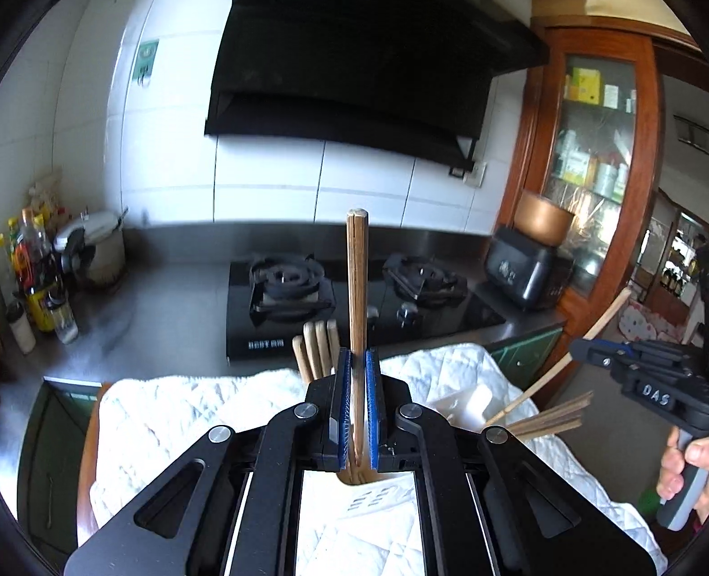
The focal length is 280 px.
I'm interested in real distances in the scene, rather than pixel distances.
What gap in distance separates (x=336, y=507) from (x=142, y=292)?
26.67 inches

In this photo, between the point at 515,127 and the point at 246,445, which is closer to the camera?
the point at 246,445

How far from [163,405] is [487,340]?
2.348 feet

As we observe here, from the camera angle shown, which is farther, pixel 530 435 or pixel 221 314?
pixel 221 314

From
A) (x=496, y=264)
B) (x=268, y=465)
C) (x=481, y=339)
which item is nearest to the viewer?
(x=268, y=465)

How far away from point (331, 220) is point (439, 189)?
436 millimetres

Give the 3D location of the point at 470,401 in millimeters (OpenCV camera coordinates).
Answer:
(136, 134, 288)

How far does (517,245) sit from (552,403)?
0.82m

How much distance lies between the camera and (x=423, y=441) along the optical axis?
0.217 feet

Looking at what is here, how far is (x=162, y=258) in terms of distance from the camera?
72.1 centimetres

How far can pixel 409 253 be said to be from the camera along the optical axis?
41.39 inches

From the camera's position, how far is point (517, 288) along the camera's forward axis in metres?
0.82

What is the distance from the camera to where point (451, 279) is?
0.82m

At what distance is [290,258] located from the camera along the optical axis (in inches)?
30.02

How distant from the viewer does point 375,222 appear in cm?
97.3

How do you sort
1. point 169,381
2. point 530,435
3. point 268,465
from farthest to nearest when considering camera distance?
1. point 169,381
2. point 530,435
3. point 268,465

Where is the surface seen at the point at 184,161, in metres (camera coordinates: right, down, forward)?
(-0.501, -0.368, 0.642)

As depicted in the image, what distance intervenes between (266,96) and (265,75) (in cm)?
6.7

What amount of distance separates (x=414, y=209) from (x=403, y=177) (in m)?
0.14

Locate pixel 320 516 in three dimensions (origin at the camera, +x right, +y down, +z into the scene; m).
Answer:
(-0.041, 0.265, 0.241)

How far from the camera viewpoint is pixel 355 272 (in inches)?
3.95

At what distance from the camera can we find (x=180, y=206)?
0.70 meters

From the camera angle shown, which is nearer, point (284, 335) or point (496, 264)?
point (284, 335)
